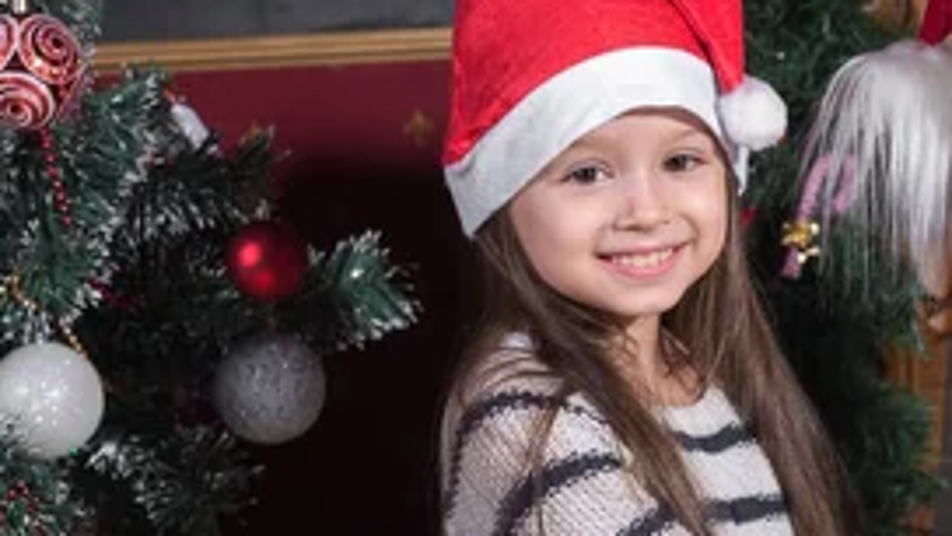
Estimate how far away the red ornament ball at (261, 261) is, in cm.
233.0
